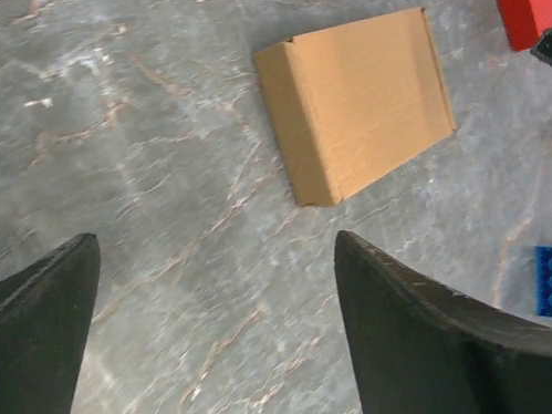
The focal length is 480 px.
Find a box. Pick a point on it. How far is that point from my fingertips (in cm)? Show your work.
Where the fingertips would meet: at (214, 245), depth ≈ 14.9 cm
Box: at (352, 83), depth ≈ 24.5 cm
Forward = object depth - fingertip depth = 24.5 - 14.9 = 9.6 cm
Right of the fingertips ≈ 6.9 cm
Down from the fingertips ≈ -7.1 cm
Total distance = √(forward² + right² + down²) = √(9.6² + 6.9² + (-7.1)²) = 13.8 cm
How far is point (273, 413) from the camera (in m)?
0.232
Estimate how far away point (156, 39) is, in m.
0.206
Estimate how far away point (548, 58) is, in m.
0.205
